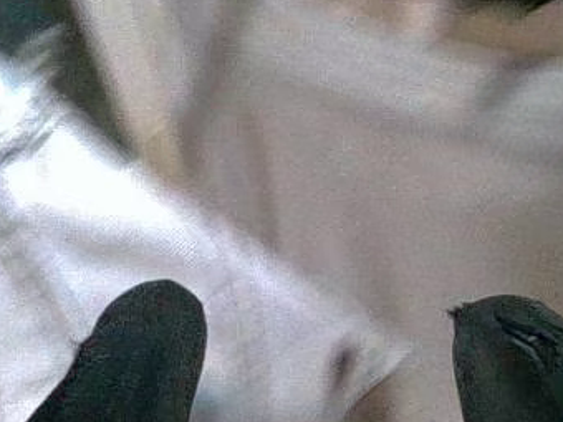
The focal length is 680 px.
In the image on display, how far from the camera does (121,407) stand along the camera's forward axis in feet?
0.221

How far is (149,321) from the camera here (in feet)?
0.278

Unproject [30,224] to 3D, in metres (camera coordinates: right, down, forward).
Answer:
(-0.054, 0.003, 0.144)

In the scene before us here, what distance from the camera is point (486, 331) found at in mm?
90

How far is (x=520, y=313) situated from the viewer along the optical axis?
0.087 m

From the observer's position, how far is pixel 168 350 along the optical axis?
0.080 meters

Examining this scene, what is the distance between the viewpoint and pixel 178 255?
13.8 centimetres

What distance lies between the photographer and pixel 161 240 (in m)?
0.139

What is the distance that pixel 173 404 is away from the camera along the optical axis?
0.079m

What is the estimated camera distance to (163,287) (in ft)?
0.322
